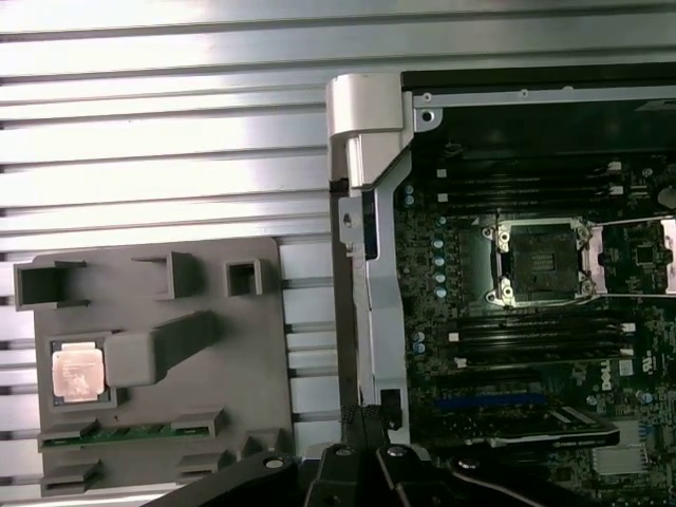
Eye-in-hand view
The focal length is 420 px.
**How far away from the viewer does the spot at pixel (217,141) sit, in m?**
0.378

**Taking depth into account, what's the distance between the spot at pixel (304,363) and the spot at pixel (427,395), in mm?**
109

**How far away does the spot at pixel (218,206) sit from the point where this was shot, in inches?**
14.9

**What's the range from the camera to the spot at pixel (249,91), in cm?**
38.0

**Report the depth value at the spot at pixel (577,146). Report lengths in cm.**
33.3

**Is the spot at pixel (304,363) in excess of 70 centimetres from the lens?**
Nope

